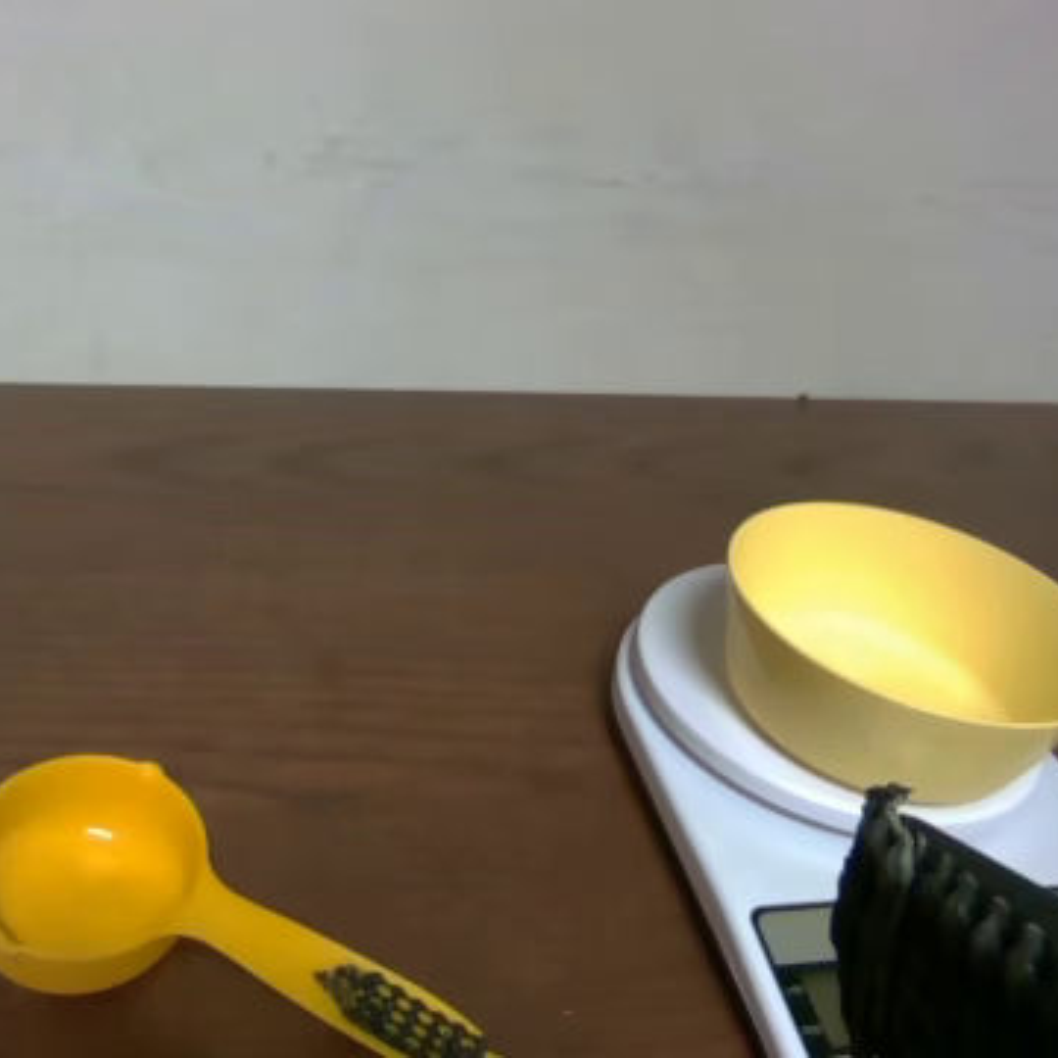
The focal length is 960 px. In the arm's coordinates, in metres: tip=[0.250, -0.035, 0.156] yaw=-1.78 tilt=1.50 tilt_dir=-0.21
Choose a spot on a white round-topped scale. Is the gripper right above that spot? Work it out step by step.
White round-topped scale: at (677, 642)
Spot straight below the gripper: below the image
Gap right in the image ~ 0.112 m
Gap up in the image ~ 0.220 m
Image right, in the arm's axes = (cos(yaw), sin(yaw)) = (cos(-1.78), sin(-1.78)) = (-0.208, -0.978)
Image up, in the arm's axes = (-sin(yaw), cos(yaw)) = (0.978, -0.208)
Move = gap right * image right + gap up * image up = 0.112 * (-0.208, -0.978) + 0.220 * (0.978, -0.208) = (0.192, -0.155) m
Goal = tip + move = (0.250, -0.035) + (0.192, -0.155) = (0.442, -0.190) m
Distance to move = sqrt(0.192**2 + (-0.155)**2) = 0.247 m
Lined up (within 0.02 m)? 0.247 >= 0.02, so no
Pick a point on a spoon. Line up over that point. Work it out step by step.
Spoon: at (89, 883)
Spot straight below the gripper: below the image
Gap right in the image ~ -0.077 m
Gap up in the image ~ 0.120 m
Image right, in the arm's axes = (cos(yaw), sin(yaw)) = (cos(-1.78), sin(-1.78)) = (-0.208, -0.978)
Image up, in the arm's axes = (-sin(yaw), cos(yaw)) = (0.978, -0.208)
Move = gap right * image right + gap up * image up = -0.077 * (-0.208, -0.978) + 0.120 * (0.978, -0.208) = (0.133, 0.050) m
Goal = tip + move = (0.250, -0.035) + (0.133, 0.050) = (0.383, 0.015) m
Distance to move = sqrt(0.133**2 + 0.050**2) = 0.142 m
Lined up already (within 0.02 m)? 0.142 >= 0.02, so no
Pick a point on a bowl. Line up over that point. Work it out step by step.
Bowl: at (927, 665)
Spot straight below the gripper: below the image
Gap right in the image ~ 0.199 m
Gap up in the image ~ 0.207 m
Image right, in the arm's axes = (cos(yaw), sin(yaw)) = (cos(-1.78), sin(-1.78)) = (-0.208, -0.978)
Image up, in the arm's axes = (-sin(yaw), cos(yaw)) = (0.978, -0.208)
Move = gap right * image right + gap up * image up = 0.199 * (-0.208, -0.978) + 0.207 * (0.978, -0.208) = (0.161, -0.238) m
Goal = tip + move = (0.250, -0.035) + (0.161, -0.238) = (0.411, -0.273) m
Distance to move = sqrt(0.161**2 + (-0.238)**2) = 0.287 m
Lined up already (within 0.02 m)? 0.287 >= 0.02, so no
